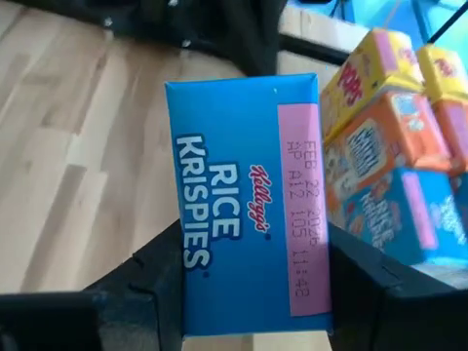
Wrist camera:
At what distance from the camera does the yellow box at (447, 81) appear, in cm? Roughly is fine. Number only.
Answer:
29
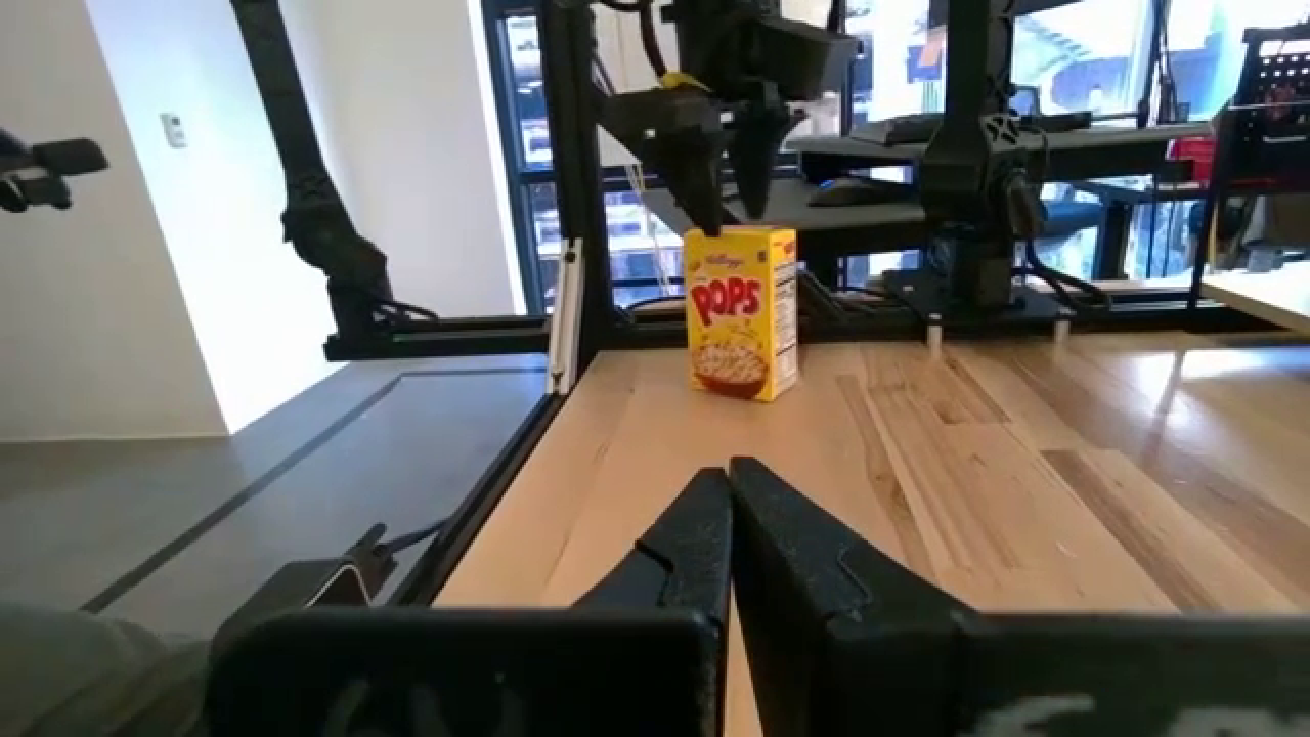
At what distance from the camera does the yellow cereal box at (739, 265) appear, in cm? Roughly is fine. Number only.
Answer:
47
